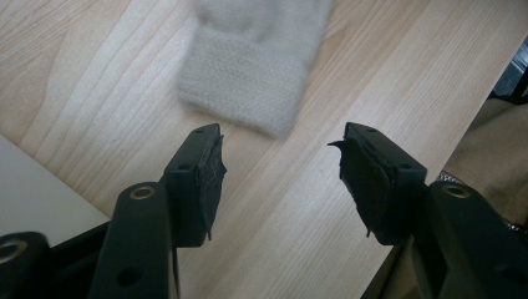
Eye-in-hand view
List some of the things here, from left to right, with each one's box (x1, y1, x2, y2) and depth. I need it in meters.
- white board: [0, 135, 108, 247]; 0.153 m
- beige knit glove: [178, 0, 332, 137]; 0.170 m

